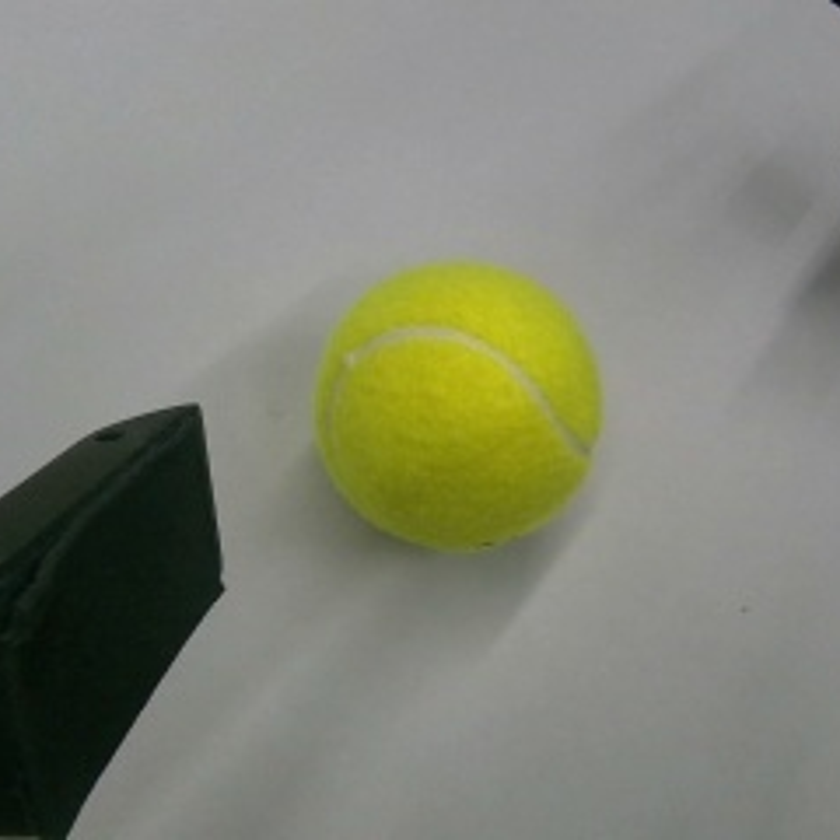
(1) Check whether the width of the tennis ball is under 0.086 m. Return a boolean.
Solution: true
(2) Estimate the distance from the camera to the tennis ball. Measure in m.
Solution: around 0.147 m
